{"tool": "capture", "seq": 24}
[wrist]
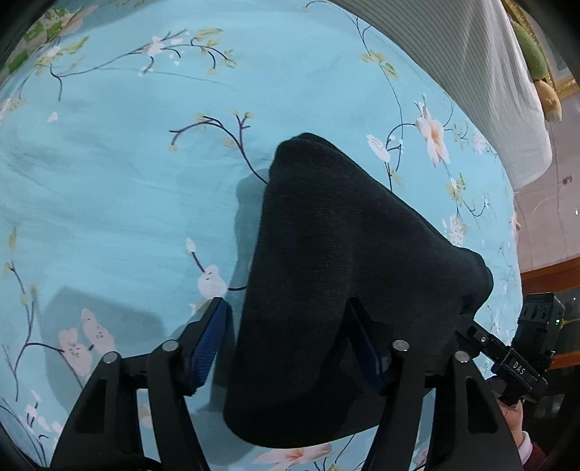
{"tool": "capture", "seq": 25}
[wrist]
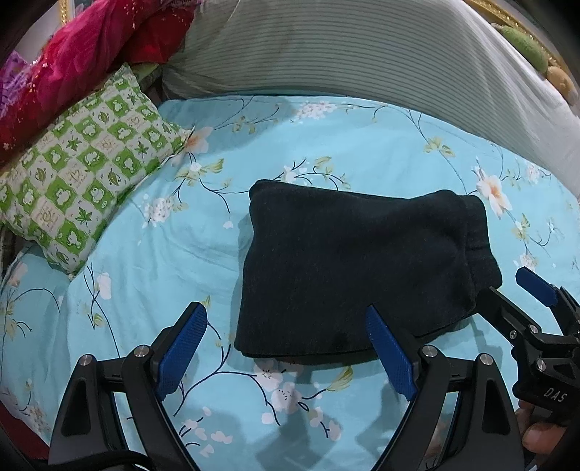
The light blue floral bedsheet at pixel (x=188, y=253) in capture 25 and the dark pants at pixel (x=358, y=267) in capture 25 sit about 19.1 cm from each other.
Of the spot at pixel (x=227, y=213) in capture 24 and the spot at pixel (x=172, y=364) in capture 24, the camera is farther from the spot at pixel (x=227, y=213) in capture 24.
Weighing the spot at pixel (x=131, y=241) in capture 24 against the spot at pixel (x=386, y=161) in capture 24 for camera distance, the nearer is the spot at pixel (x=131, y=241) in capture 24.
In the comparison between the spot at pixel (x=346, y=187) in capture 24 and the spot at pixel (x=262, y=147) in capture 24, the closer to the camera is the spot at pixel (x=346, y=187) in capture 24.
